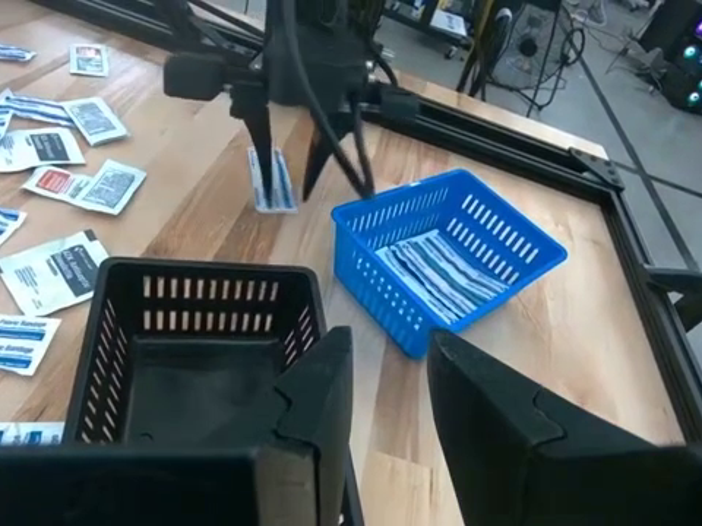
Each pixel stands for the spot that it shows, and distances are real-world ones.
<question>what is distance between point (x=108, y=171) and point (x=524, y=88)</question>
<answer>My estimate is 325.7 centimetres.</answer>
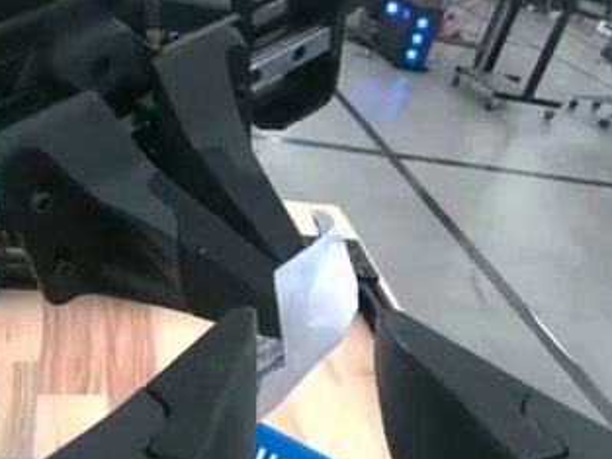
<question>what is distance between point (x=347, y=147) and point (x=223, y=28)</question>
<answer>My estimate is 304.7 centimetres.</answer>
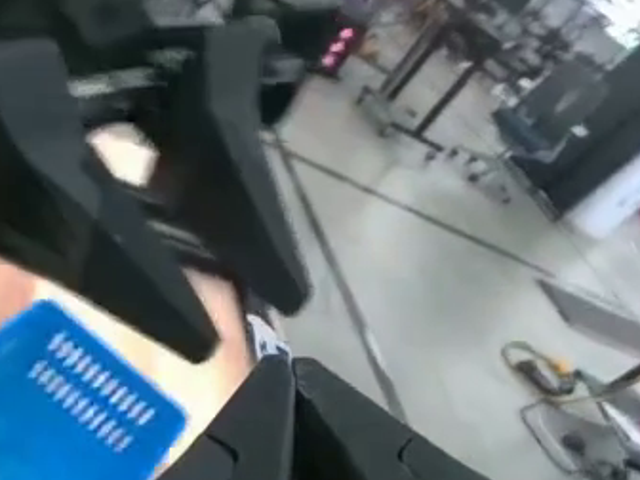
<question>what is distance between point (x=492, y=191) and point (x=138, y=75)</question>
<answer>My estimate is 517.1 centimetres.</answer>
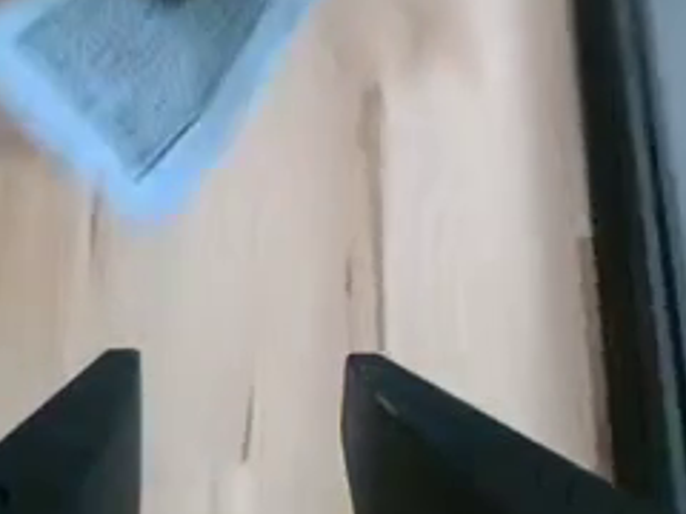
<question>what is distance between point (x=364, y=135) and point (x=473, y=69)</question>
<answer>My estimate is 6.1 centimetres.</answer>
